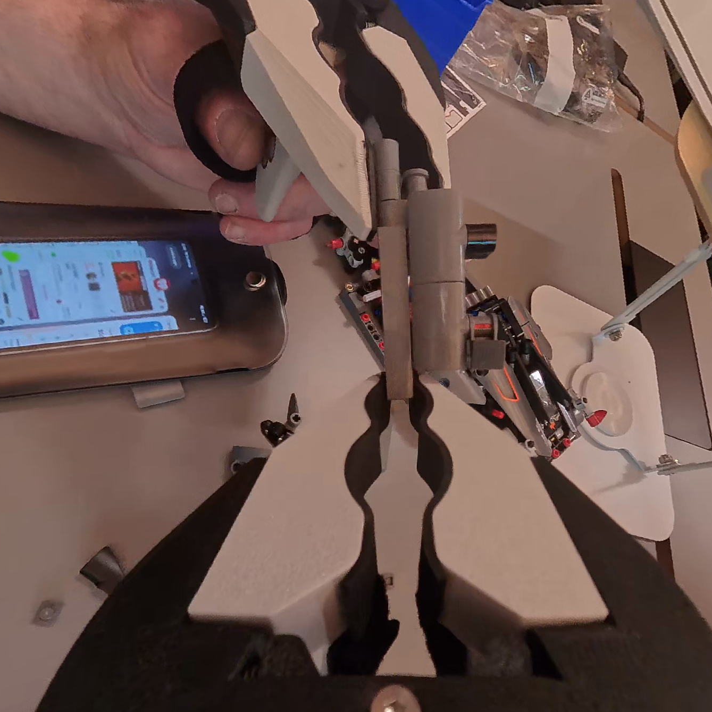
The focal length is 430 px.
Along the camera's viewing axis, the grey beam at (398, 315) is twelve centimetres out.
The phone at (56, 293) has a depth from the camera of twenty-five centimetres.
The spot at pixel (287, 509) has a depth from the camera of eight centimetres.
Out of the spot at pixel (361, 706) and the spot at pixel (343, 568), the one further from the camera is the spot at pixel (343, 568).
